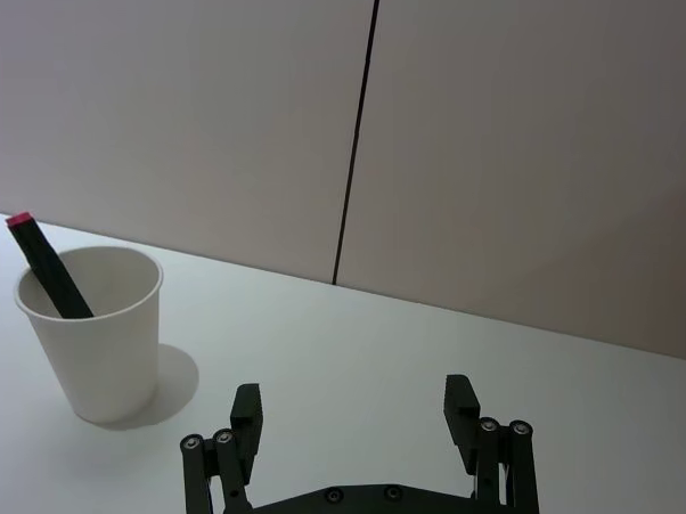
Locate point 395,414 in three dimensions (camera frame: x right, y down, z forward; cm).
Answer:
(4.6, 13.7, 38.9)

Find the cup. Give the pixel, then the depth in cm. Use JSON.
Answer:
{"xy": [95, 342], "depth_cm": 28.2}

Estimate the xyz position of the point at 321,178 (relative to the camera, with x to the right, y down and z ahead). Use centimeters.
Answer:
(-2.2, -8.2, 46.8)

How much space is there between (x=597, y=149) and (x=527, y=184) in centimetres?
6.6

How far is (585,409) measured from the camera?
422 millimetres

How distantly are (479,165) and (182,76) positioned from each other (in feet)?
0.984

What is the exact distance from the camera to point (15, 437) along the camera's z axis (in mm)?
326

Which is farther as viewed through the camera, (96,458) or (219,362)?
(219,362)

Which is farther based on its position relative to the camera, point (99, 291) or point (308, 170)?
point (308, 170)

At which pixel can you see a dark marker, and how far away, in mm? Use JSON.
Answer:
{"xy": [48, 270], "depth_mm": 302}

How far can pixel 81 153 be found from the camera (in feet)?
1.635

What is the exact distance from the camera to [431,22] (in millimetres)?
376

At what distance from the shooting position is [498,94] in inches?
15.54

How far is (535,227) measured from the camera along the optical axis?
45.3 cm

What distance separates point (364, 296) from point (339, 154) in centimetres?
16.9

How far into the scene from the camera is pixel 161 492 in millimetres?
306

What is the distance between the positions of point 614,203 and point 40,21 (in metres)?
0.577

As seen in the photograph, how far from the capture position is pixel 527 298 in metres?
0.496

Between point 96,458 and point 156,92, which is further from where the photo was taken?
point 156,92
